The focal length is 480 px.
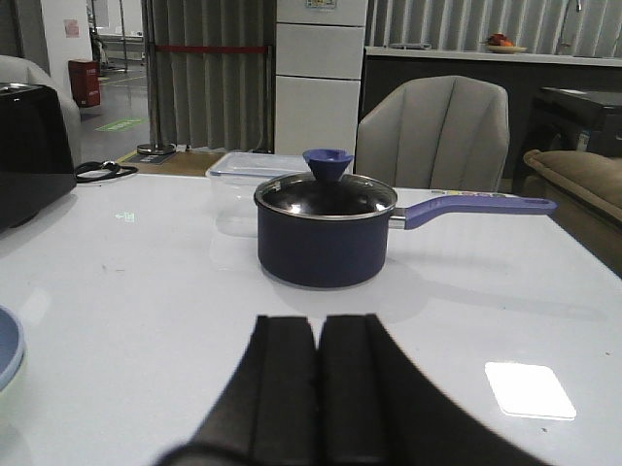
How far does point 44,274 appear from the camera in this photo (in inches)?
21.79

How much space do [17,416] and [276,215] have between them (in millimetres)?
294

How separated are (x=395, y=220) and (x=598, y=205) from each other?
3.347 ft

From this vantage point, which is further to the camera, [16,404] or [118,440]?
[16,404]

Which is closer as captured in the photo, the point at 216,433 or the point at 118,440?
the point at 216,433

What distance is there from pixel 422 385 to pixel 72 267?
57.1cm

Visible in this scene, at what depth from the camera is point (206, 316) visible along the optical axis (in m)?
0.489

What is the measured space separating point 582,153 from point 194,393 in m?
1.597

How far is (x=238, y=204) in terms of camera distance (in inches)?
30.79

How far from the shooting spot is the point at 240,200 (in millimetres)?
771

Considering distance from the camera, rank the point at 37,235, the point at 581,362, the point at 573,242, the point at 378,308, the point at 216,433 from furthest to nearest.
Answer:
1. the point at 573,242
2. the point at 37,235
3. the point at 378,308
4. the point at 581,362
5. the point at 216,433

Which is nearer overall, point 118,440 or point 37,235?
point 118,440

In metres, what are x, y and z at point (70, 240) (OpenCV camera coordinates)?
(-0.315, 0.025, 0.639)

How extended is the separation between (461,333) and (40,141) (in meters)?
0.615

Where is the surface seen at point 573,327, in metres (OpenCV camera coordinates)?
(0.279, 0.111, 0.507)

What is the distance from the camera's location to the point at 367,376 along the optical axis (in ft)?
0.309

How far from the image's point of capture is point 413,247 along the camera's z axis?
0.680 meters

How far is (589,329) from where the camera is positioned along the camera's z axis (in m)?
0.504

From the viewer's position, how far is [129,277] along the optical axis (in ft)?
1.829

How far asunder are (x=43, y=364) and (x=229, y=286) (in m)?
0.199

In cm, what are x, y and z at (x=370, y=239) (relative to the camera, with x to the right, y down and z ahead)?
(7.2, 2.0, 54.7)

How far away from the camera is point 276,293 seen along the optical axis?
54.0cm

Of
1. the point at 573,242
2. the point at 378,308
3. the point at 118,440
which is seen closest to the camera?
the point at 118,440
